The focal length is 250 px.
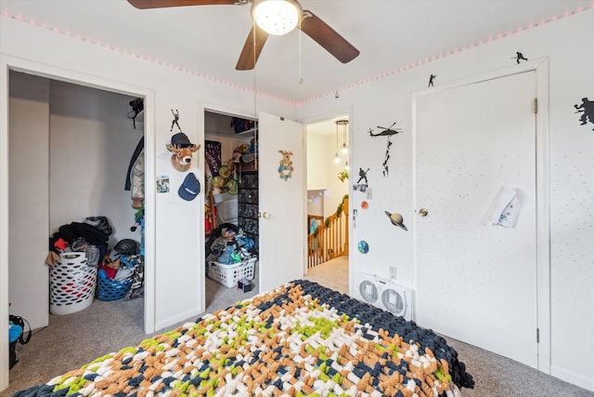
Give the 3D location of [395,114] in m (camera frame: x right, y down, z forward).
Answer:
(0.93, -0.78, 2.38)

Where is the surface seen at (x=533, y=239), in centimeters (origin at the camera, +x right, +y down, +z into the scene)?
(162, 28, 175)

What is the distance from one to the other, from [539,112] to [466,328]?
5.48 ft

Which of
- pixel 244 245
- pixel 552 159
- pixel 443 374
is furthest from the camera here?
pixel 244 245

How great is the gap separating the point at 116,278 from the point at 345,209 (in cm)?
336

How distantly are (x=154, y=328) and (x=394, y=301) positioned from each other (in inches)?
85.1

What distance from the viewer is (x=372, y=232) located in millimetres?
2600

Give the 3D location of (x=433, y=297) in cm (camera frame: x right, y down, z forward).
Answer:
(118, 86, 220)

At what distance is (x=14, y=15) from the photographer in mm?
1580

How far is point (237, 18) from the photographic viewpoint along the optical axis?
162cm

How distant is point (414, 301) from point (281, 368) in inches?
70.1

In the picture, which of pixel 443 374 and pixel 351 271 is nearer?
pixel 443 374

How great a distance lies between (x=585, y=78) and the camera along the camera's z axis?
1563 millimetres

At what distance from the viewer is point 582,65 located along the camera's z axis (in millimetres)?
1572

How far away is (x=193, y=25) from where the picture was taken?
1.70 meters

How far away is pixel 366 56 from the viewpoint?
211cm

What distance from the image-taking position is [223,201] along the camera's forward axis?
3.68m

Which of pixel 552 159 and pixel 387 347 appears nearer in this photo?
pixel 387 347

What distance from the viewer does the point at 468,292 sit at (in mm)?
2020

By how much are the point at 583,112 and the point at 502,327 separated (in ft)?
5.04

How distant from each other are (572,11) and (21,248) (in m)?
4.37

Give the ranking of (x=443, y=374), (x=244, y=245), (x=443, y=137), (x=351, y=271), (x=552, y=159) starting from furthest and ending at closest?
1. (x=244, y=245)
2. (x=351, y=271)
3. (x=443, y=137)
4. (x=552, y=159)
5. (x=443, y=374)

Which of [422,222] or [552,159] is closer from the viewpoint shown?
[552,159]
